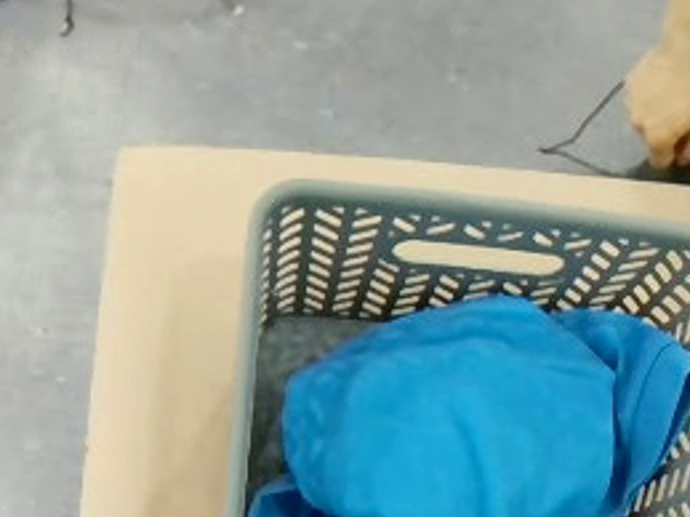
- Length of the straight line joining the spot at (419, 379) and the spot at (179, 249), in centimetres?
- 17.5 centimetres.
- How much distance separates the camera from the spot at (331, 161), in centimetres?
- 57.3 centimetres.
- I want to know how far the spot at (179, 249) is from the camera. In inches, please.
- 21.0 inches.
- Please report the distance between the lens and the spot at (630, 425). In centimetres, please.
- 44.7 centimetres.
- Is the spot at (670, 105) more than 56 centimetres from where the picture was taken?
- Yes.
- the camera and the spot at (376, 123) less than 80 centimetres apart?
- No.
